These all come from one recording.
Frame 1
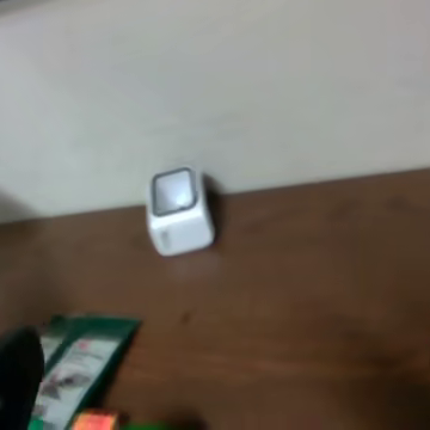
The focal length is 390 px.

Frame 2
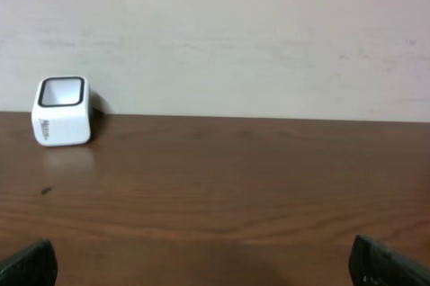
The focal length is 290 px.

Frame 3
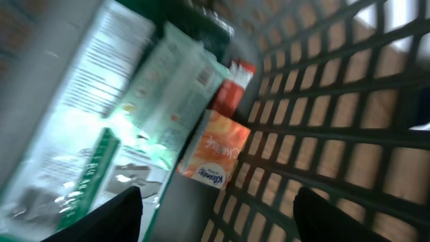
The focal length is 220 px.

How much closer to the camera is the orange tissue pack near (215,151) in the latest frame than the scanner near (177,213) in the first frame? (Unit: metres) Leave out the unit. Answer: 0.350
